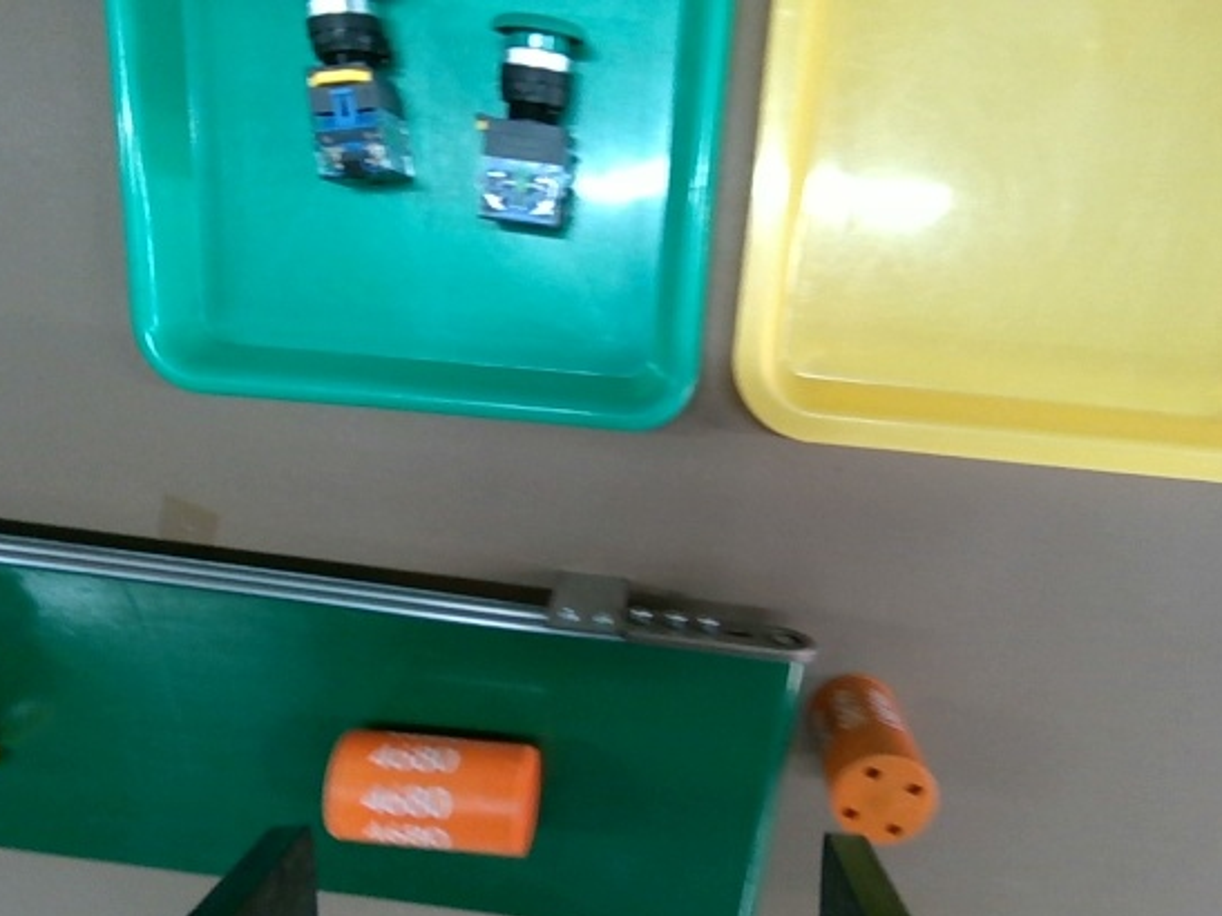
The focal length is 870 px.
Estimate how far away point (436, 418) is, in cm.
41.1
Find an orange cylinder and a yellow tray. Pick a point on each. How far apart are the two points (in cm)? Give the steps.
Orange cylinder: at (416, 792), depth ≈ 36.1 cm
Yellow tray: at (1046, 233), depth ≈ 37.2 cm
Gap across the image ≈ 36.0 cm
Depth gap = 37.2 − 36.1 = 1.1 cm
Straight-line distance = √(gap across the image² + depth gap²) = √(36.0² + 1.1²) = 36.0 cm
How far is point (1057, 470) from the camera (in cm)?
40.1
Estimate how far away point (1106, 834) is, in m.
0.457
